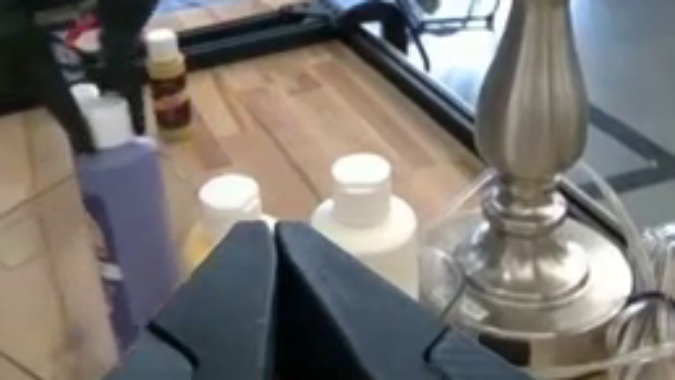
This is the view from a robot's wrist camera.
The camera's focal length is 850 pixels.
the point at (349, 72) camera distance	34.1 in.
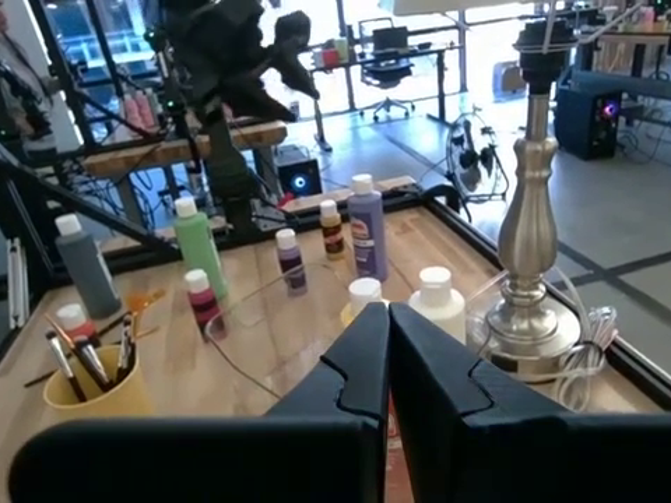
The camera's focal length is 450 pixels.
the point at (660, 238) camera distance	86.2 in.
